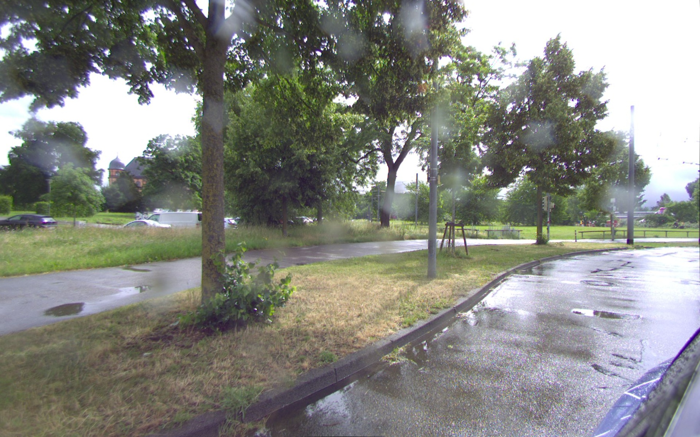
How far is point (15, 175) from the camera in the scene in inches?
2269

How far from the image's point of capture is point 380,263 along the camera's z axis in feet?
35.7

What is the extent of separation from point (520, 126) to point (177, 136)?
6428cm

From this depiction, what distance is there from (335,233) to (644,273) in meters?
13.6

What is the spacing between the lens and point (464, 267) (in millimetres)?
10265

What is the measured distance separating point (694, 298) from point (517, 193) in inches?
2409

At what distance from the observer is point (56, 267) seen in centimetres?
872

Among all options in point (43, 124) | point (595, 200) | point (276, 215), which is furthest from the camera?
point (43, 124)

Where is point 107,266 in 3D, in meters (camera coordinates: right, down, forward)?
(-6.22, 1.32, 9.45)

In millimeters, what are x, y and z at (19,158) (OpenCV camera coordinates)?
(-54175, -8910, 60244)

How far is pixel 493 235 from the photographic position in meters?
28.3

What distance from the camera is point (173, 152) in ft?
229

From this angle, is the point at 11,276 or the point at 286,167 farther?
the point at 286,167

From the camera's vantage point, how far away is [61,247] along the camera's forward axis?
1068cm

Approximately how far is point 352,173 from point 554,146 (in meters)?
17.3

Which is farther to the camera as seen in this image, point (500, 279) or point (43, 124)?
point (43, 124)

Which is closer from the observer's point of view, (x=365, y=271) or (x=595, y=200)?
(x=365, y=271)

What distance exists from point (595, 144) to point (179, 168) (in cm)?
6269

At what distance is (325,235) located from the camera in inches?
783

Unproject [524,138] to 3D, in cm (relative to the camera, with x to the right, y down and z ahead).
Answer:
(929, -379, 1875)

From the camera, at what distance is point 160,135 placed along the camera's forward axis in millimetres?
65520

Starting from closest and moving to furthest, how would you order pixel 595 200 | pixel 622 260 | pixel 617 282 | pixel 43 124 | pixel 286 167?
pixel 617 282 → pixel 622 260 → pixel 286 167 → pixel 595 200 → pixel 43 124

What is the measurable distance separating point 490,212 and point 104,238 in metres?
62.9
